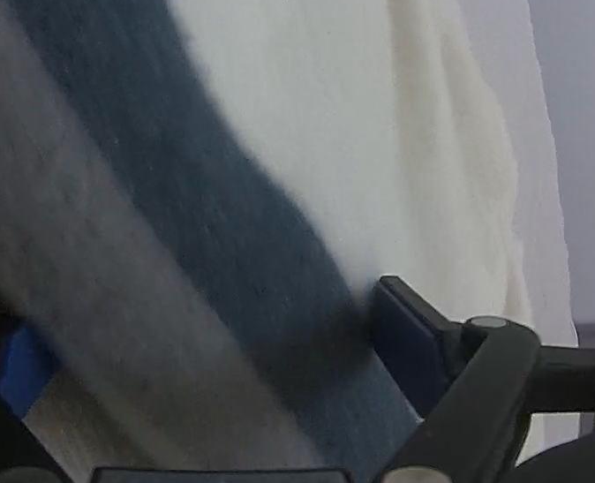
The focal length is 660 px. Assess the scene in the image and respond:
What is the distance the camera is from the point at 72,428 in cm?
13.5

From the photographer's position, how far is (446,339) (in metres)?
0.114

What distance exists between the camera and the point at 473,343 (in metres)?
0.109

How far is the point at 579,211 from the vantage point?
191.1cm
